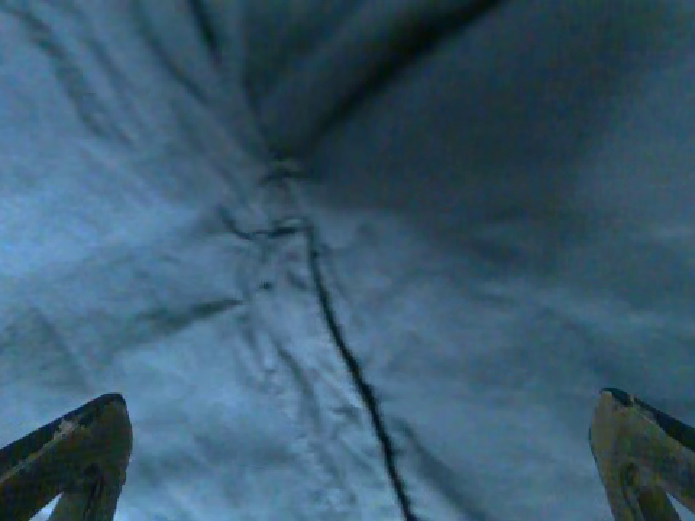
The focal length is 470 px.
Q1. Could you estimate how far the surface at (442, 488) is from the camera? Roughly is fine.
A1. 17 centimeters.

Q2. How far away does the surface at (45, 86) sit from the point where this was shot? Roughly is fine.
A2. 17 centimeters.

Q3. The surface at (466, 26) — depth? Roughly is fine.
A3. 15 centimeters.

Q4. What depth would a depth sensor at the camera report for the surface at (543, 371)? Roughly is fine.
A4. 16 centimeters.

